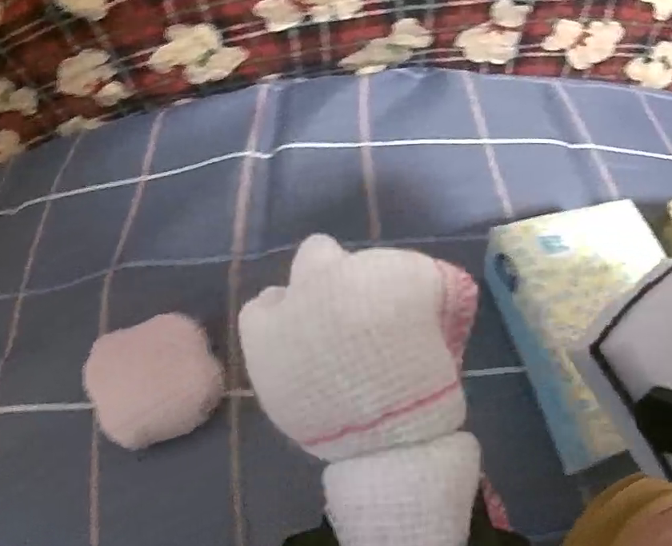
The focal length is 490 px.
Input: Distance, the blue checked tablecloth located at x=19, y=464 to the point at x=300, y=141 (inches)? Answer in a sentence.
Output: A string stretched from the blue checked tablecloth located at x=19, y=464 to the point at x=300, y=141 would measure 11.6 inches.
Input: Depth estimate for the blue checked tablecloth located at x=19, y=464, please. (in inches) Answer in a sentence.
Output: The blue checked tablecloth located at x=19, y=464 has a depth from the camera of 9.5 inches.
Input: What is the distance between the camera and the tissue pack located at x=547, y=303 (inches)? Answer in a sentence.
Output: From the lens, the tissue pack located at x=547, y=303 is about 8.3 inches away.
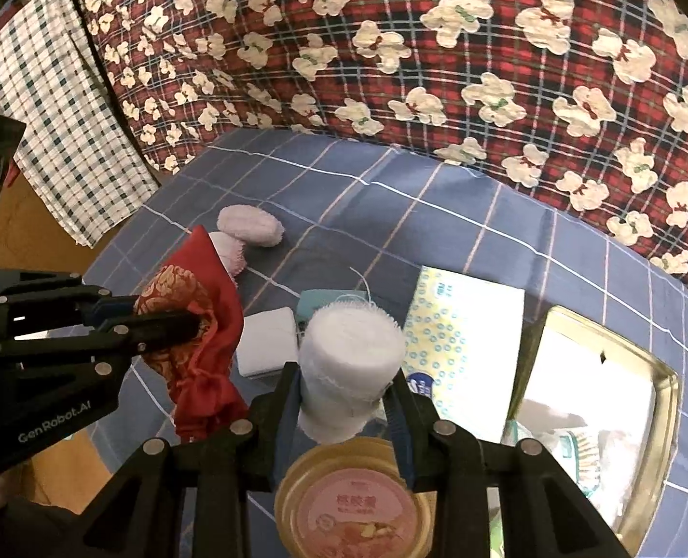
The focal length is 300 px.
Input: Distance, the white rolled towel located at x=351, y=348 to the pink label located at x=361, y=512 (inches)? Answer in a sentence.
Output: A string stretched from the white rolled towel located at x=351, y=348 to the pink label located at x=361, y=512 would measure 5.2 inches.
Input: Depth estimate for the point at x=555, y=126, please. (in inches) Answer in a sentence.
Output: The point at x=555, y=126 has a depth from the camera of 9.5 inches.
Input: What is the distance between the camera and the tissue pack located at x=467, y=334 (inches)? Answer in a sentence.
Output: From the lens, the tissue pack located at x=467, y=334 is about 7.8 inches away.
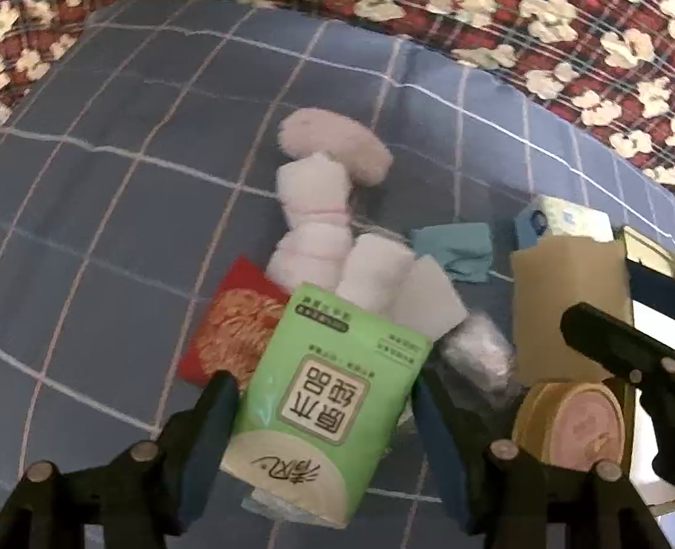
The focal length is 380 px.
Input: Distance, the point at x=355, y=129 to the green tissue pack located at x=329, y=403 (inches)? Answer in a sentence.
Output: A string stretched from the point at x=355, y=129 to the green tissue pack located at x=329, y=403 would measure 7.5 inches.
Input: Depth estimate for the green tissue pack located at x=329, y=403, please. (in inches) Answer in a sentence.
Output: The green tissue pack located at x=329, y=403 has a depth from the camera of 4.1 inches.
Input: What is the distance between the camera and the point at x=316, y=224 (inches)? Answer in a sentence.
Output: From the lens, the point at x=316, y=224 is about 8.8 inches away.
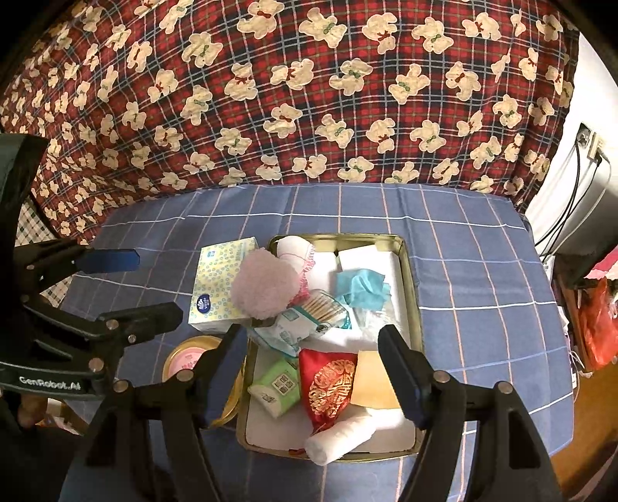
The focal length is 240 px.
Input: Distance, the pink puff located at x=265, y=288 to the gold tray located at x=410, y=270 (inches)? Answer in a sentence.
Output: A string stretched from the pink puff located at x=265, y=288 to the gold tray located at x=410, y=270 would measure 7.1 inches.
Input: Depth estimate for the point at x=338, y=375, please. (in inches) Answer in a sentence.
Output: The point at x=338, y=375 has a depth from the camera of 8.6 inches.
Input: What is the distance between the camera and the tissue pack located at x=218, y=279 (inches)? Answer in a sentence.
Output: From the lens, the tissue pack located at x=218, y=279 is about 11.9 inches away.
